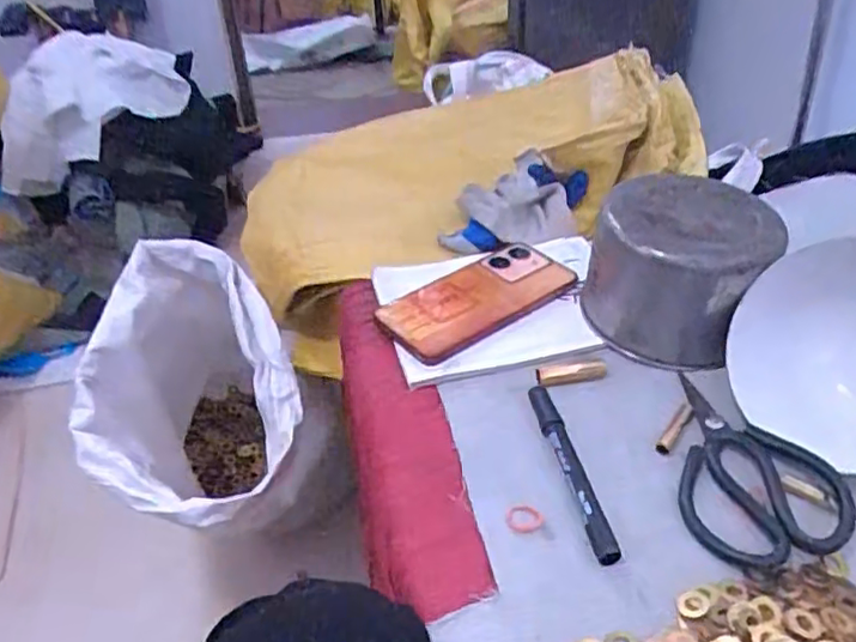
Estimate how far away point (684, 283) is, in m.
0.504
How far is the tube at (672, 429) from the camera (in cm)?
48.9
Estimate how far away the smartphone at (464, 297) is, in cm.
59.4
